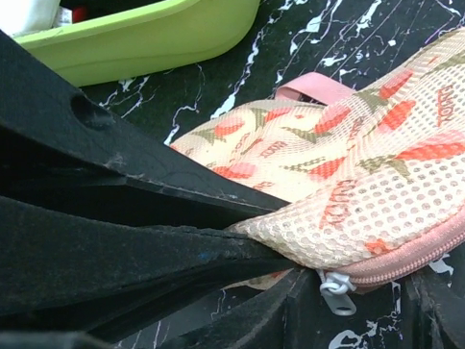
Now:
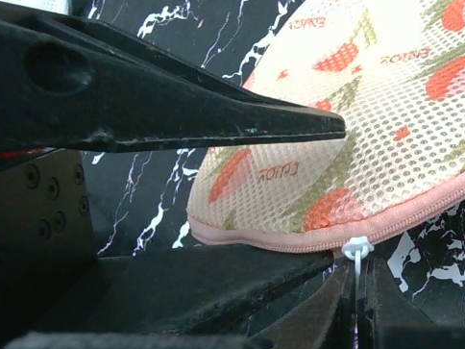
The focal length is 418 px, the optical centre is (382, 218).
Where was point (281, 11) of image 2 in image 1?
hidden
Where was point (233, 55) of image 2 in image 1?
hidden
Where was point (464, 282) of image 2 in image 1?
out of view
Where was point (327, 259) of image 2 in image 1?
moved
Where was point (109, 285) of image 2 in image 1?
moved
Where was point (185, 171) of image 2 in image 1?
hidden
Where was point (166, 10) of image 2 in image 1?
hidden
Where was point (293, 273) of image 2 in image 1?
moved
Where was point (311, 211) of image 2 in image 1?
out of view
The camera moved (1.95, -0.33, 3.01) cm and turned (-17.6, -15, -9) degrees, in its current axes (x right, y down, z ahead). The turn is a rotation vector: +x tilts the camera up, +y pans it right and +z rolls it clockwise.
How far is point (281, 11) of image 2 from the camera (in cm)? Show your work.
In image 1: hidden, so can't triangulate
Depth by eye ≈ 31.4 cm
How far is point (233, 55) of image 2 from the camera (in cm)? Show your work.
In image 1: hidden, so can't triangulate
Depth by eye ≈ 32.8 cm
